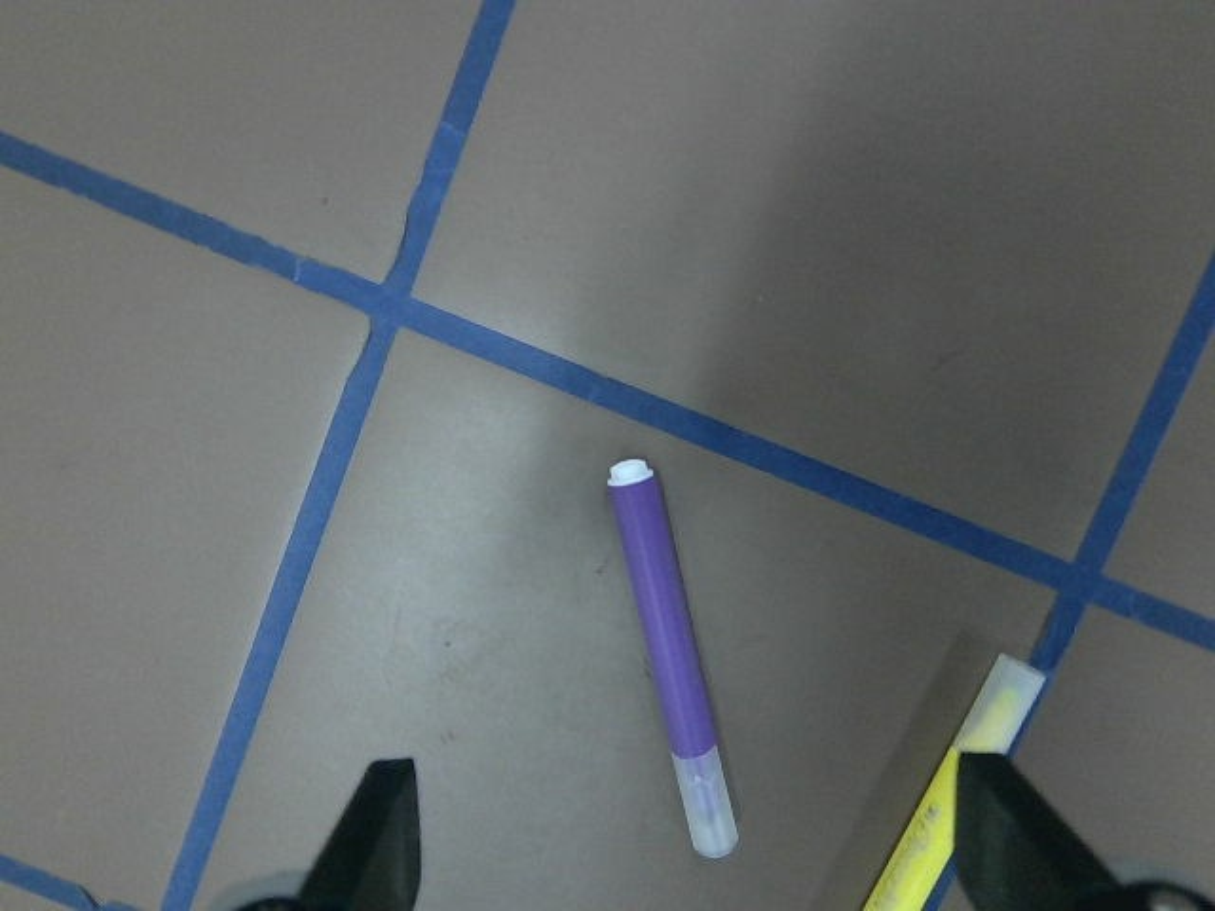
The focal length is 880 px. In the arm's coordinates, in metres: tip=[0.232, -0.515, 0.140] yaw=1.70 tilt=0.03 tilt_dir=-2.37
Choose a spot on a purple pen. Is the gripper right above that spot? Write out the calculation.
Purple pen: at (669, 651)
Going straight down, the gripper lands at: (663, 611)
Error right in the picture ~ 0.001 m
Error up in the picture ~ -0.013 m
Picture right, in the arm's axes = (cos(yaw), sin(yaw)) = (cos(1.70), sin(1.70)) = (-0.129, 0.992)
Picture up, in the arm's axes = (-sin(yaw), cos(yaw)) = (-0.992, -0.129)
Move = error right * picture right + error up * picture up = 0.001 * (-0.129, 0.992) + (-0.013) * (-0.992, -0.129) = (0.013, 0.003) m
Target = tip + move = (0.232, -0.515) + (0.013, 0.003) = (0.245, -0.512) m
Length of the move = sqrt(0.013**2 + 0.003**2) = 0.013 m
Lined up (within 0.02 m)? 0.013 < 0.02, so yes
